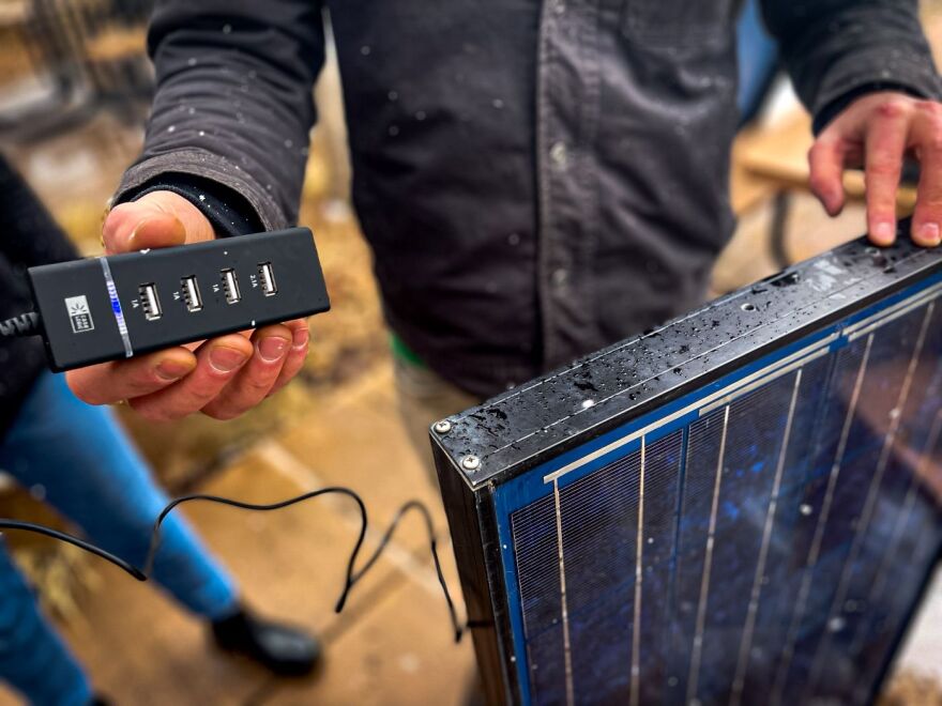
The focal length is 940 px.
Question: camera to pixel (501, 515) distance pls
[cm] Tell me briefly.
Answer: The distance from the camera to pixel (501, 515) is 72 centimeters.

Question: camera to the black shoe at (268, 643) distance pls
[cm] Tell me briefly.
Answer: The distance from the camera to the black shoe at (268, 643) is 184 centimeters.

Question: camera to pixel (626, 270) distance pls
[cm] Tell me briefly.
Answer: The distance from the camera to pixel (626, 270) is 119 centimeters.

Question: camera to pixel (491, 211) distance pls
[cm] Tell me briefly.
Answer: The distance from the camera to pixel (491, 211) is 112 centimeters.

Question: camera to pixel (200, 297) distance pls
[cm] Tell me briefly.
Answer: The distance from the camera to pixel (200, 297) is 74 centimeters.

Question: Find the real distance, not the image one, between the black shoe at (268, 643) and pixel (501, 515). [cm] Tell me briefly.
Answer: Between the black shoe at (268, 643) and pixel (501, 515), the distance is 128 centimeters.

